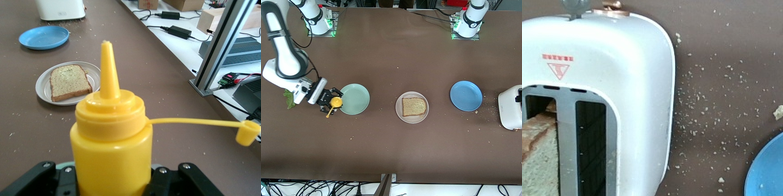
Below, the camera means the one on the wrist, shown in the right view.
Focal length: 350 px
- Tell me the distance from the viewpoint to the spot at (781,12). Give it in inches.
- 15.5in
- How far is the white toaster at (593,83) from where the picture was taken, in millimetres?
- 286mm
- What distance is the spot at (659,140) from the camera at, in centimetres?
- 36.4cm
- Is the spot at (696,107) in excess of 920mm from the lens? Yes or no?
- no
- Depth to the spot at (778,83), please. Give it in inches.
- 16.3in
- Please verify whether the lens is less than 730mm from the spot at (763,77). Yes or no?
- yes
